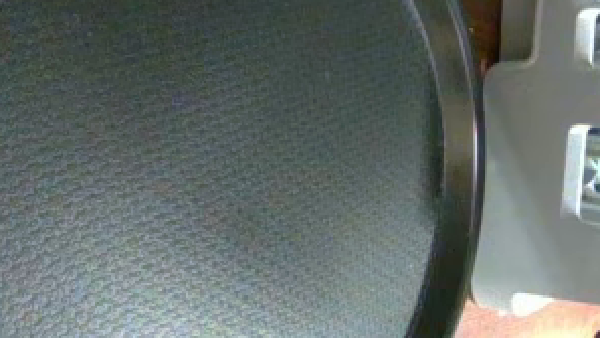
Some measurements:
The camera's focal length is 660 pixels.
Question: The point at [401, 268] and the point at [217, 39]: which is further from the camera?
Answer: The point at [401, 268]

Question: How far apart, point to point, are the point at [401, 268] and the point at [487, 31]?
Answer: Roughly 7 inches

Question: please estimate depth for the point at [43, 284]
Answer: Roughly 9 inches

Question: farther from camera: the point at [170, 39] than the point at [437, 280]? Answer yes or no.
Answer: No

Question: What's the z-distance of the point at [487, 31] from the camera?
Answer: Roughly 17 inches

